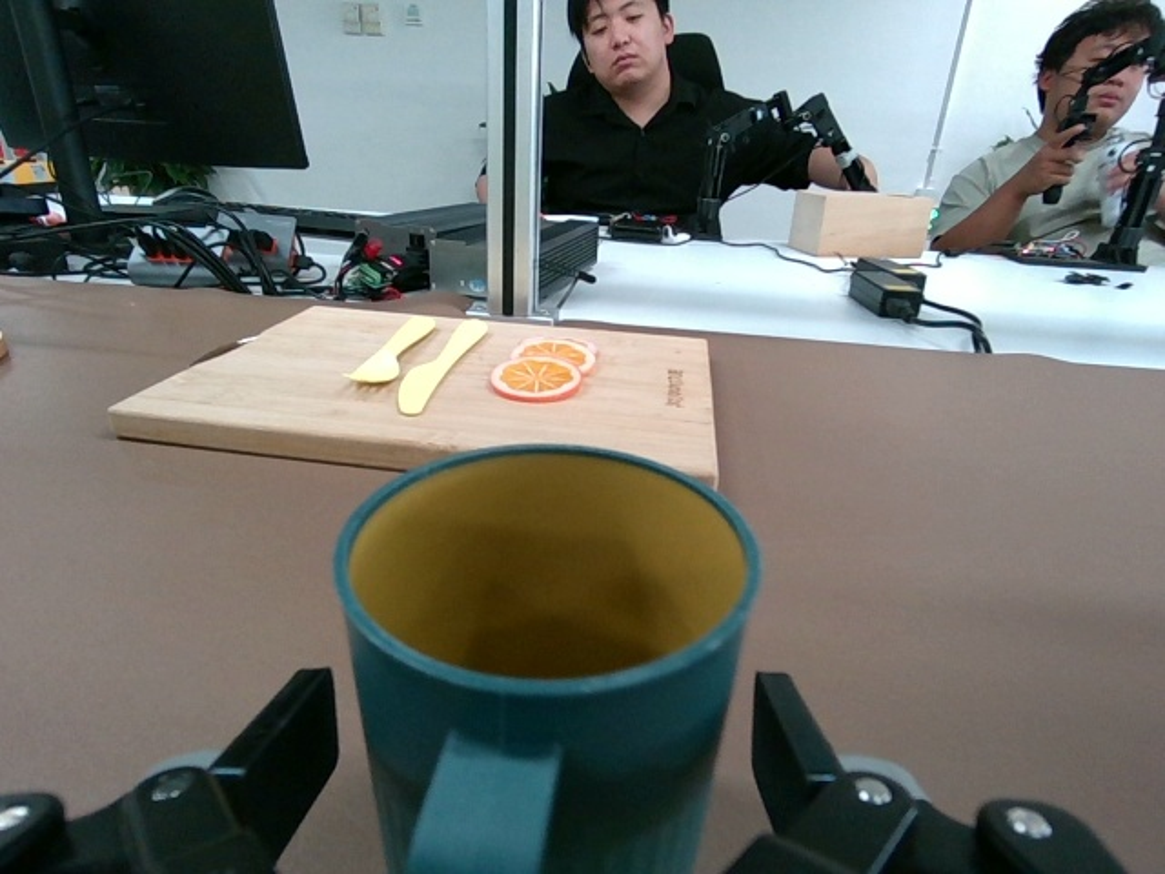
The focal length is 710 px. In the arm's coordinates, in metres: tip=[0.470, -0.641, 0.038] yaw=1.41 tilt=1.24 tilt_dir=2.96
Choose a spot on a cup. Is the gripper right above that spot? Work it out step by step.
Cup: pixel (548, 599)
Spot straight below the gripper: (539, 842)
Offset right in the picture ≈ 0.000 m
Offset up in the picture ≈ 0.011 m
Picture right, in the arm's axes = (cos(yaw), sin(yaw)) = (cos(1.41), sin(1.41)) = (0.160, 0.987)
Picture up, in the arm's axes = (-sin(yaw), cos(yaw)) = (-0.987, 0.160)
Move = offset right × picture right + offset up × picture up = 0.000 × (0.160, 0.987) + 0.011 × (-0.987, 0.160) = (-0.011, 0.002) m
Target = tip + move = (0.470, -0.641) + (-0.011, 0.002) = (0.459, -0.639) m
Length of the move = √((-0.011)² + 0.002²) = 0.011 m
Lined up (within 0.02 m)? 0.011 < 0.02, so yes
